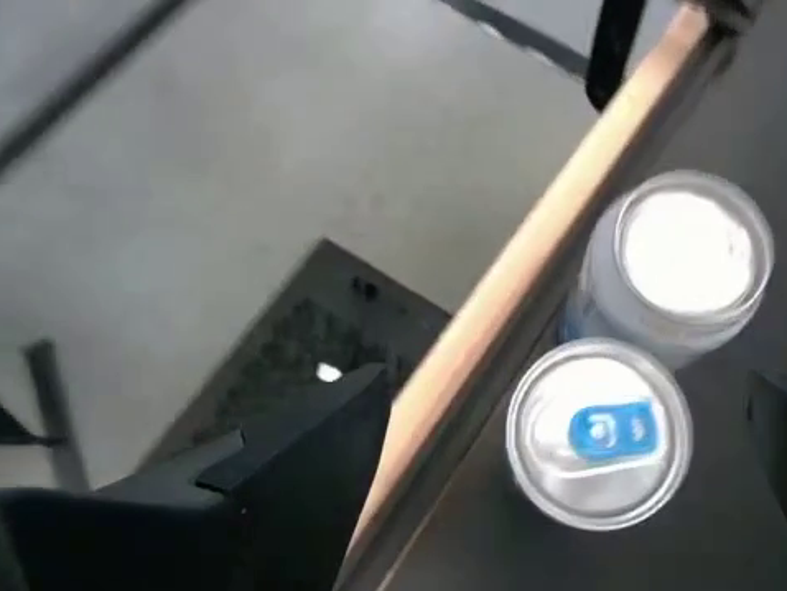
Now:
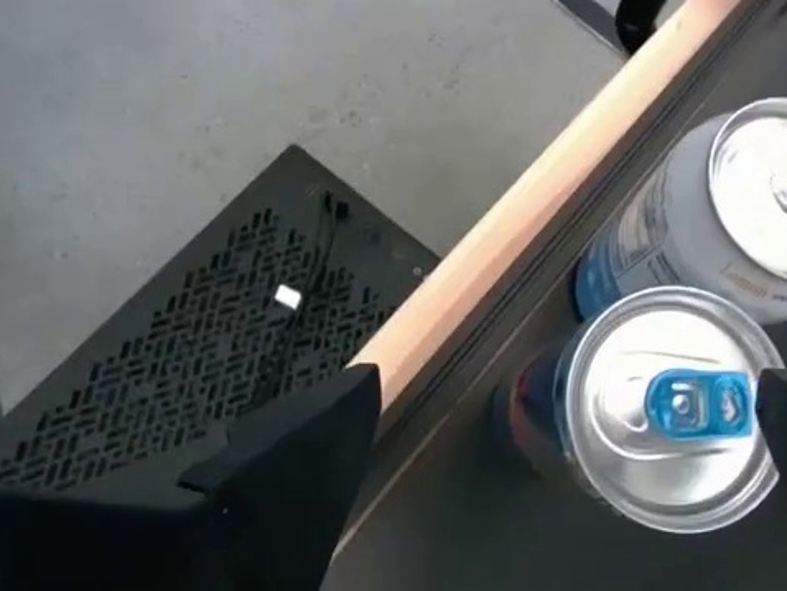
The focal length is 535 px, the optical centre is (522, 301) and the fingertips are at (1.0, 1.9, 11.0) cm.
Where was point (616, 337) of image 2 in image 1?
[546, 385]
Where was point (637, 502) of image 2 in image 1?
[575, 512]
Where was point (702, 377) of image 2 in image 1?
[612, 409]
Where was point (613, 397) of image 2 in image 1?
[544, 432]
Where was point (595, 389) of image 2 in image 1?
[531, 427]
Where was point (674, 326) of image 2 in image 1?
[589, 372]
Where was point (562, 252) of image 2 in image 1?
[540, 311]
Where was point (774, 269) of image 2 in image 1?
[679, 314]
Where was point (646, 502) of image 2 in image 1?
[582, 511]
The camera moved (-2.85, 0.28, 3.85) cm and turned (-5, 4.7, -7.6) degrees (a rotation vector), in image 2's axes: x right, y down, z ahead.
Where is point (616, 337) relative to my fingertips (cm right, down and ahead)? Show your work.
Match in image 1: (546, 385)
Lens distortion: small
Corrected for the turn = (546, 385) rotated by (5, -4.7, 7.6) degrees = (494, 337)
Parallax in x = 494 - 616 = -122 px
Pixels from centre = 494 - 522 = -28 px
Depth = (focal length × move right - pixels from centre × move ahead) / parallax = (535 × (-2.85) - (-28) × 3.85) / (-122) = (-1524.75 - (-107.8)) / (-122) = -1416.95 / (-122) = 11.6 cm
Right of the camera = (x - centre x) × depth / focal length = (616 - 522) × 11.6 / 535 = 2.0 cm
Down from the camera = (y - centre y) × depth / focal length = (337 - 301) × 11.6 / 535 = 0.8 cm
From the fingertips = (right, down, depth) - fingertips = (2.0, 0.8, 11.6) - (1.0, 1.9, 11.0) = (1.0, -1.1, 0.6) cm
If I closed now, would that point be between the fingertips? maybe
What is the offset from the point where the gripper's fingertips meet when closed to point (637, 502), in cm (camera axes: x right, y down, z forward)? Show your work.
Match in image 1: (575, 512)
Lens distortion: small
Corrected for the turn = (575, 512) rotated by (5, -4.7, 7.6) degrees = (506, 461)
Parallax in x = 506 - 637 = -131 px
Pixels from centre = 506 - 522 = -16 px
Depth = (focal length × move right - pixels from centre × move ahead) / parallax = (535 × (-2.85) - (-16) × 3.85) / (-131) = (-1524.75 - (-61.6)) / (-131) = -1463.15 / (-131) = 11.2 cm
Right of the camera = (x - centre x) × depth / focal length = (637 - 522) × 11.2 / 535 = 2.4 cm
Down from the camera = (y - centre y) × depth / focal length = (502 - 301) × 11.2 / 535 = 4.2 cm
From the fingertips = (right, down, depth) - fingertips = (2.4, 4.2, 11.2) - (1.0, 1.9, 11.0) = (1.4, 2.3, 0.2) cm
If I closed now, would that point be between the fingertips? no
